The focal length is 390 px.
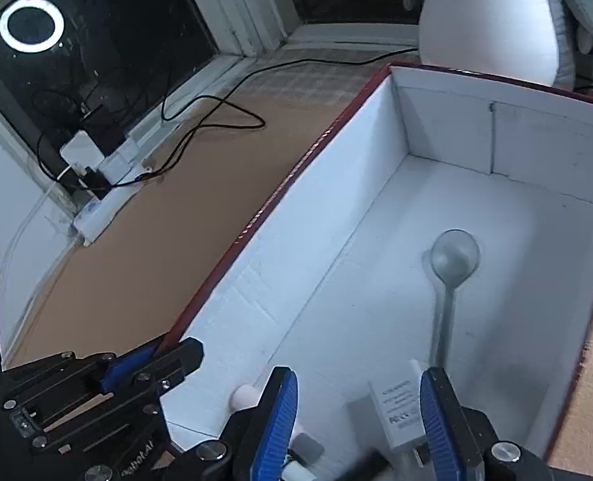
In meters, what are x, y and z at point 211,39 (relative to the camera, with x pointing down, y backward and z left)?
(-0.365, -0.629, 0.165)

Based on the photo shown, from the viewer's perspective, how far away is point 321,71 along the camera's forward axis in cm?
52.5

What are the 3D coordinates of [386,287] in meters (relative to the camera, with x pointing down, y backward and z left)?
(0.035, -0.280, -0.066)

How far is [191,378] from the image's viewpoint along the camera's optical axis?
21.4cm

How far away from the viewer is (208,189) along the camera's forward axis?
17.25 inches

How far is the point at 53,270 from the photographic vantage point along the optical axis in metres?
0.471

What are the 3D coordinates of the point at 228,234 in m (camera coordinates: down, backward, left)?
(-0.007, -0.379, 0.067)

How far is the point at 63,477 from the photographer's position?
0.317 feet

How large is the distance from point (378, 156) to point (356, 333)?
5.80 inches

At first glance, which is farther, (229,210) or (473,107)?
(229,210)

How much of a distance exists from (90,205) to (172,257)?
0.194 meters

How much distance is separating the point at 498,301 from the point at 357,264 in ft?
0.368

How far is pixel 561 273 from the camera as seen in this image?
0.233 metres

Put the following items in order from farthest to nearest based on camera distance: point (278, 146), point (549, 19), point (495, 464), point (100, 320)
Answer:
point (278, 146) > point (100, 320) > point (549, 19) > point (495, 464)

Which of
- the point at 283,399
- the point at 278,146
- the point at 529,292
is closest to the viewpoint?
the point at 283,399

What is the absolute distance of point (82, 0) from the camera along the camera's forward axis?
1.406 feet

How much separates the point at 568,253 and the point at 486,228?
69mm

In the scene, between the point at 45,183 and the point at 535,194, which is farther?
the point at 45,183

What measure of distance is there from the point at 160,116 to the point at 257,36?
21.9 cm

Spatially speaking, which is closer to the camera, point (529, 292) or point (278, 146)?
point (529, 292)

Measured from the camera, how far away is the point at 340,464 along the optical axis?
215 millimetres

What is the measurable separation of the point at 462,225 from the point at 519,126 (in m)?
0.093

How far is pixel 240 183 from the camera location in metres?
0.422
